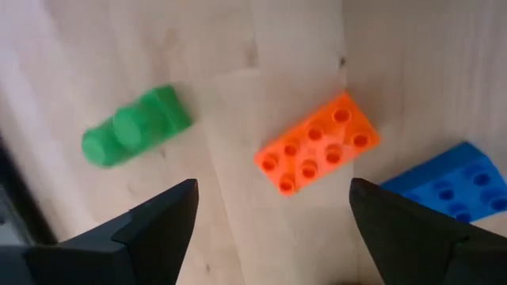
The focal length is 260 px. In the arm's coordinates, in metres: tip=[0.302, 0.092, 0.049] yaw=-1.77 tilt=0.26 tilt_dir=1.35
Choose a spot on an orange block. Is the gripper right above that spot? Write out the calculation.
Orange block: at (335, 134)
Spot straight below the gripper: (291, 158)
Offset right in the picture ≈ 0.022 m
Offset up in the picture ≈ 0.016 m
Picture right, in the arm's axes = (cos(yaw), sin(yaw)) = (cos(-1.77), sin(-1.77)) = (-0.198, -0.980)
Picture up, in the arm's axes = (-sin(yaw), cos(yaw)) = (0.980, -0.198)
Move = offset right * picture right + offset up * picture up = 0.022 * (-0.198, -0.980) + 0.016 * (0.980, -0.198) = (0.011, -0.025) m
New position = tip + move = (0.302, 0.092) + (0.011, -0.025) = (0.313, 0.067) m
Length of the move = sqrt(0.011^2 + (-0.025)^2) = 0.027 m
Lined up (within 0.02 m)? 0.027 >= 0.02, so no
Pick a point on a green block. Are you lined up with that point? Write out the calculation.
Green block: at (145, 123)
Spot straight below the gripper: (291, 158)
Offset right in the picture ≈ -0.081 m
Offset up in the picture ≈ 0.018 m
Picture right, in the arm's axes = (cos(yaw), sin(yaw)) = (cos(-1.77), sin(-1.77)) = (-0.198, -0.980)
Picture up, in the arm's axes = (-sin(yaw), cos(yaw)) = (0.980, -0.198)
Move = offset right * picture right + offset up * picture up = -0.081 * (-0.198, -0.980) + 0.018 * (0.980, -0.198) = (0.034, 0.076) m
New position = tip + move = (0.302, 0.092) + (0.034, 0.076) = (0.336, 0.168) m
Length of the move = sqrt(0.034^2 + 0.076^2) = 0.083 m
Lined up (within 0.02 m)? 0.083 >= 0.02, so no
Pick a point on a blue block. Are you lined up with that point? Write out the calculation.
Blue block: at (455, 184)
Spot straight below the gripper: (291, 158)
Offset right in the picture ≈ 0.082 m
Offset up in the picture ≈ -0.007 m
Picture right, in the arm's axes = (cos(yaw), sin(yaw)) = (cos(-1.77), sin(-1.77)) = (-0.198, -0.980)
Picture up, in the arm's axes = (-sin(yaw), cos(yaw)) = (0.980, -0.198)
Move = offset right * picture right + offset up * picture up = 0.082 * (-0.198, -0.980) + (-0.007) * (0.980, -0.198) = (-0.023, -0.079) m
New position = tip + move = (0.302, 0.092) + (-0.023, -0.079) = (0.279, 0.013) m
Length of the move = sqrt((-0.023)^2 + (-0.079)^2) = 0.082 m
Lined up (within 0.02 m)? 0.082 >= 0.02, so no
